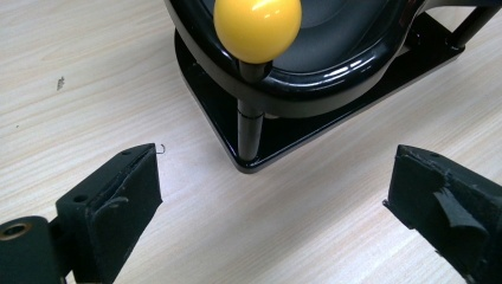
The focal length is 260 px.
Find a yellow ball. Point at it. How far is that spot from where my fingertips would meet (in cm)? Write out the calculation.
Where the fingertips would meet: pixel (272, 159), depth ≈ 11.4 cm
Yellow ball: pixel (257, 24), depth ≈ 8.7 cm
Forward = object depth - fingertip depth = 8.7 - 11.4 = -2.7 cm
Right of the fingertips ≈ -0.7 cm
Down from the fingertips ≈ -4.7 cm
Straight-line distance = √(forward² + right² + down²) = √((-2.7)² + (-0.7)² + (-4.7)²) = 5.5 cm
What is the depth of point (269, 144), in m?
0.210
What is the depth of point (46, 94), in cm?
23.6
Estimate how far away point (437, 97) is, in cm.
24.8
